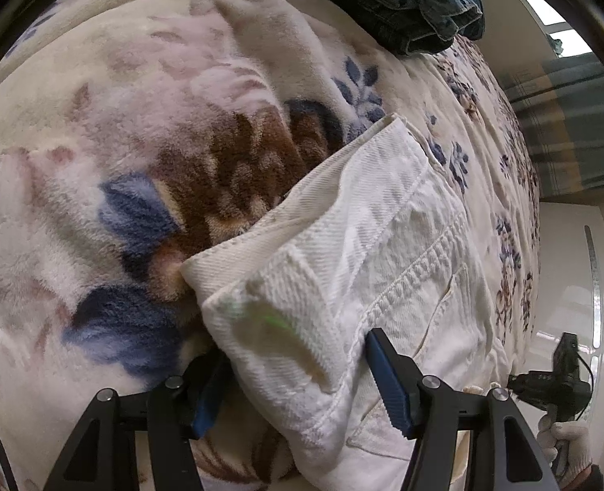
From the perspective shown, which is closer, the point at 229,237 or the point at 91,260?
the point at 91,260

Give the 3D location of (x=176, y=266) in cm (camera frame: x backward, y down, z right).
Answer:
(-10.5, 0.8, -5.6)

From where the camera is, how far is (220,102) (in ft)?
0.384

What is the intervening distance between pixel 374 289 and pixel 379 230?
0.031m

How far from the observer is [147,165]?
9.9 centimetres

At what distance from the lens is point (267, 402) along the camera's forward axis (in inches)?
3.45

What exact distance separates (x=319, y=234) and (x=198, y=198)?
6.0 cm

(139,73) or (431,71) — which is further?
(431,71)

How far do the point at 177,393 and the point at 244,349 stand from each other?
1.18 inches

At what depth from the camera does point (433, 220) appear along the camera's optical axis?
155 millimetres

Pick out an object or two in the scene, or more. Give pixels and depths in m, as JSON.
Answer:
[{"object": "floral blanket", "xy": [93, 150], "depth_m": 0.083}, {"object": "folded white pants", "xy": [364, 249], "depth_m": 0.118}]

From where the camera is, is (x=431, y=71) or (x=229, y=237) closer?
(x=229, y=237)

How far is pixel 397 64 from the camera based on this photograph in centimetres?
22.3

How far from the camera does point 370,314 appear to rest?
0.406ft

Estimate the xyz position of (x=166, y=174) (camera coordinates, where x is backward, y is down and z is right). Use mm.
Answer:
(-104, -34, -62)

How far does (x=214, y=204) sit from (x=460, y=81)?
542 millimetres

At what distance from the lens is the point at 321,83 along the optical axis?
14.9 cm

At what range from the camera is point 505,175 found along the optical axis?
16.83 inches
